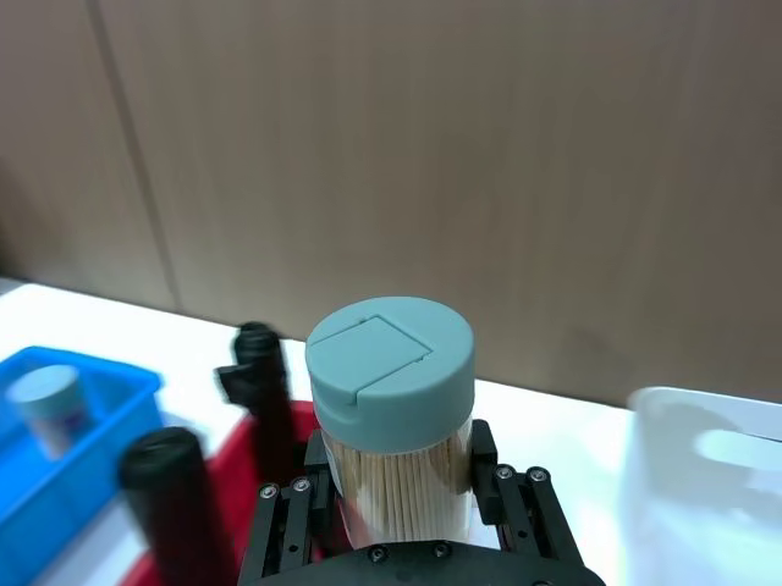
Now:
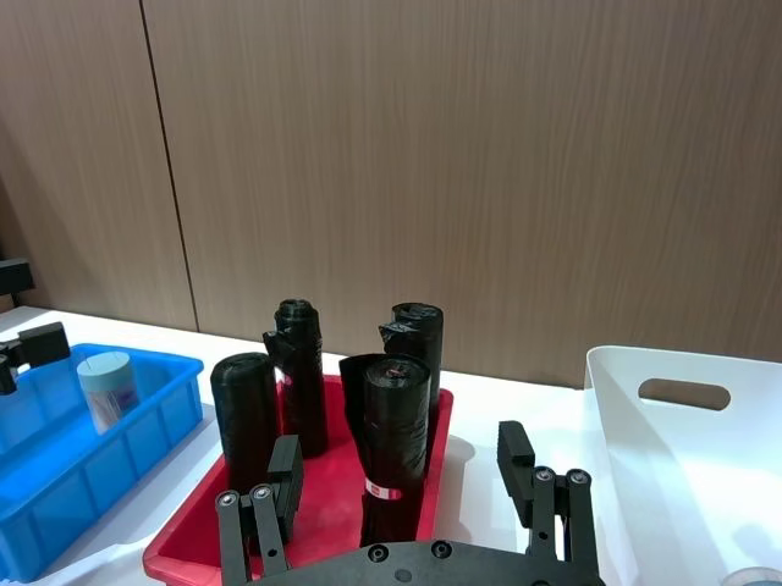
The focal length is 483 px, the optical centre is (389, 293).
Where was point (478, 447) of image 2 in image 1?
hidden
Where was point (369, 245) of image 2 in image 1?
[365, 229]
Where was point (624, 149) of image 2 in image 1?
[705, 115]
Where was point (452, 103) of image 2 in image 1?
[469, 48]
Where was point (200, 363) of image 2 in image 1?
[160, 379]
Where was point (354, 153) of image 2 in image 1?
[343, 114]
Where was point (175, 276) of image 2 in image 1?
[149, 254]
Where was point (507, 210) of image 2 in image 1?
[537, 192]
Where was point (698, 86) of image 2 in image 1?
out of view
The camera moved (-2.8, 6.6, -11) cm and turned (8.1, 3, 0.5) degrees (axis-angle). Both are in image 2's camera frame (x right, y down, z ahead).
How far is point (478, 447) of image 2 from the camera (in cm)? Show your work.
Match in image 1: hidden, so can't triangulate
Depth by eye ≈ 50.9 cm
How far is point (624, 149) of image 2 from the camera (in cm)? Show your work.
Match in image 1: (705, 115)
Lens distortion: small
Corrected for the turn = (705, 115) rotated by (-8.1, -3, -0.5) degrees = (657, 191)
Disparity in y = 191 - 149 = 42 px
Pixels from centre = 191 - 293 = -102 px
Depth = (focal length · move down - pixels from centre · move ahead) / disparity = (483 · 6.6 - (-102) · (-11)) / 42 = (3187.8 - 1122) / 42 = 2065.8 / 42 = 49.2 cm
